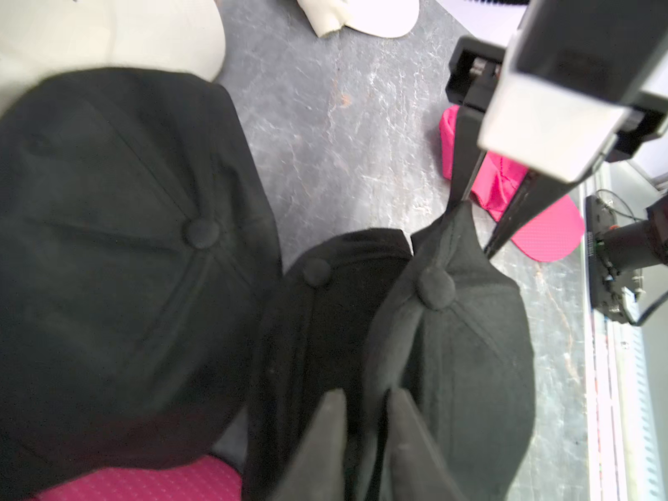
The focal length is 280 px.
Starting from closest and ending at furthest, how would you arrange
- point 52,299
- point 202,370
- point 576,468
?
point 52,299 < point 202,370 < point 576,468

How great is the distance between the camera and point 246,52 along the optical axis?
280mm

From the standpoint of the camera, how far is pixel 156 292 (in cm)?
13.3

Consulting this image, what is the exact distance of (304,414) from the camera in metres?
0.118

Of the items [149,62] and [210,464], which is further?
[149,62]

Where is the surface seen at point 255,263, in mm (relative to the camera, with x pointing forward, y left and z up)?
(163, 43, -7)

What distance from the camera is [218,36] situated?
0.859ft

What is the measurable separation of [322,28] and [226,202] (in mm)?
263

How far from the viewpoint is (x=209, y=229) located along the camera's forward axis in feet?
0.514

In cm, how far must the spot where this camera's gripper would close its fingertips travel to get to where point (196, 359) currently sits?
7.9

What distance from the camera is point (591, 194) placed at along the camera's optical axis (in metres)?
0.447

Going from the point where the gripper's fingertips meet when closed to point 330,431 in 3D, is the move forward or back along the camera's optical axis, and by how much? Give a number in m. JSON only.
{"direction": "back", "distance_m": 0.020}

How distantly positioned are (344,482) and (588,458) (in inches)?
15.11

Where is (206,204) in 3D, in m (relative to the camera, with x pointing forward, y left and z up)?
(0.161, 0.069, 0.024)

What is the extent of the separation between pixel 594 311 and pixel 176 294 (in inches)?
19.65

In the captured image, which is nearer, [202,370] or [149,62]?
[202,370]

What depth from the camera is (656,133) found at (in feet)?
0.291

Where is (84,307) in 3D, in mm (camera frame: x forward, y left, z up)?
(114, 92, -20)

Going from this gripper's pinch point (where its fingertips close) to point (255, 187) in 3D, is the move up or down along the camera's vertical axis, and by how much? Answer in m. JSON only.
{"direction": "up", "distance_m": 0.083}

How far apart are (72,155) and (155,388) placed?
9.8 centimetres

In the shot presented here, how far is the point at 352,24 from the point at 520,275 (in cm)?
35.6

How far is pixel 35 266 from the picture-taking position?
0.360ft

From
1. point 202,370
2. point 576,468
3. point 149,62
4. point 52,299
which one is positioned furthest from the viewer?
point 576,468

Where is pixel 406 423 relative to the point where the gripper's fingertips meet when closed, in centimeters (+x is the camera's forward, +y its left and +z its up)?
(-2.0, -1.1, 0.5)

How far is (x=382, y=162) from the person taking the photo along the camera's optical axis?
302 millimetres

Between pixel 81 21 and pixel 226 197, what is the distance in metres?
0.173

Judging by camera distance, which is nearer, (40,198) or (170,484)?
(40,198)
